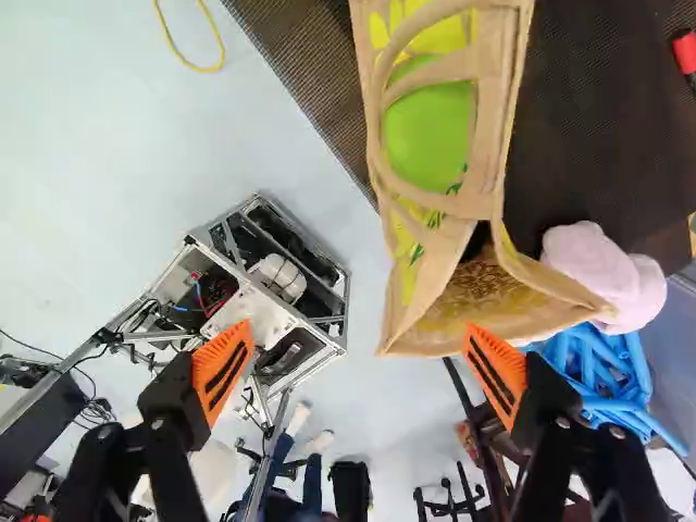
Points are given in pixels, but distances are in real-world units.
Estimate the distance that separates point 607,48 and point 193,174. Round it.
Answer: ~130 centimeters
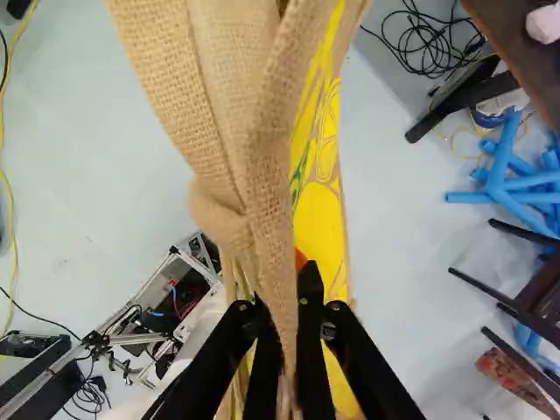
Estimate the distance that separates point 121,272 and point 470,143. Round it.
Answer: ~208 centimeters
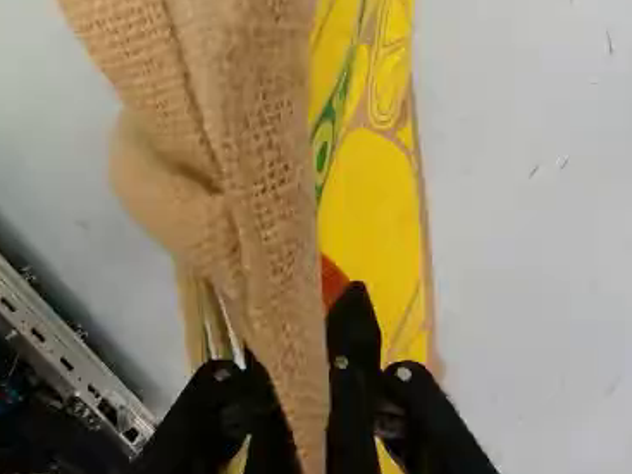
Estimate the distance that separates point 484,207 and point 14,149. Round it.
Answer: ~58 centimeters
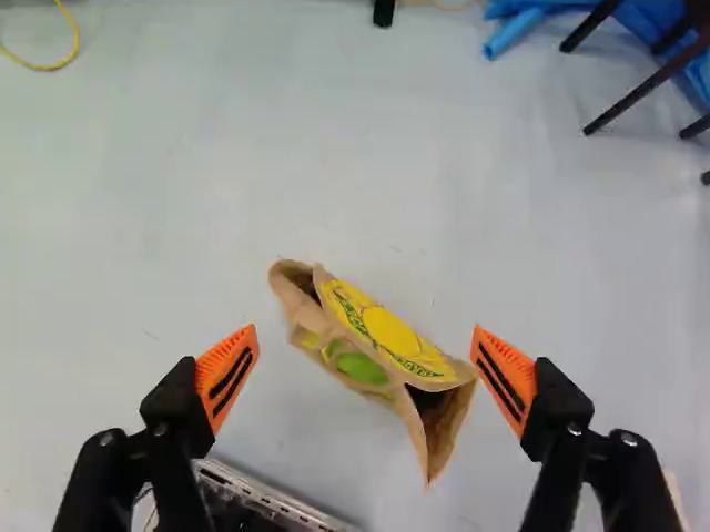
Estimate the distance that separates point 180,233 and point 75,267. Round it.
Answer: ~30 centimeters
